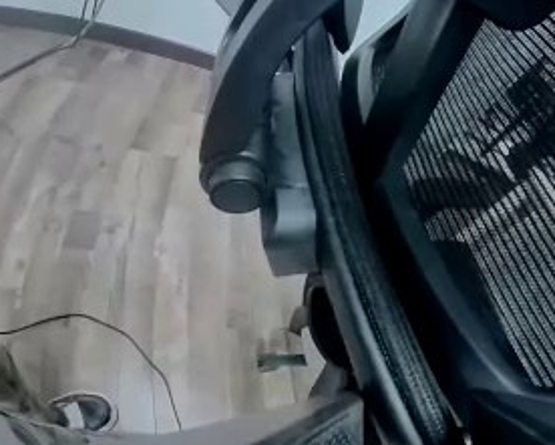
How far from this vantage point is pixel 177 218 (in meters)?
1.122

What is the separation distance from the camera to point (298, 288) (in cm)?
110.4

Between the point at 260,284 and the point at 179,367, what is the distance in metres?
0.364

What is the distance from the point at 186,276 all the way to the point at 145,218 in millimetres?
246

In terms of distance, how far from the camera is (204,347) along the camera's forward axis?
902mm

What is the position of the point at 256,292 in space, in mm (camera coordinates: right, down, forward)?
(-76, 232, 1050)

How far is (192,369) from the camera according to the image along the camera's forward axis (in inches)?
33.70

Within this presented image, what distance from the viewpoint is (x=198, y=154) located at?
1.315 metres

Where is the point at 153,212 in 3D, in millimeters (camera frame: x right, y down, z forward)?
(-423, -35, 1105)

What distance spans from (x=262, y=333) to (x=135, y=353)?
0.372m

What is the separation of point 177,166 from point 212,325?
0.624 meters

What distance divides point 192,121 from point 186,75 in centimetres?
37.6

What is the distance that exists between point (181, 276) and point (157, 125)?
68.4 cm

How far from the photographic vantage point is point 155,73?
1.542m

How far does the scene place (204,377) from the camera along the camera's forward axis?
85.1cm

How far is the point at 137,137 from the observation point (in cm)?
126.7

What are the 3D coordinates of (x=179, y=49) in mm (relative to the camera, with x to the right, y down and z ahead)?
(-585, -922, 1668)

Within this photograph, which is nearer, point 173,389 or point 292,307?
point 173,389

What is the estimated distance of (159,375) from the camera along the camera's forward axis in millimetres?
831
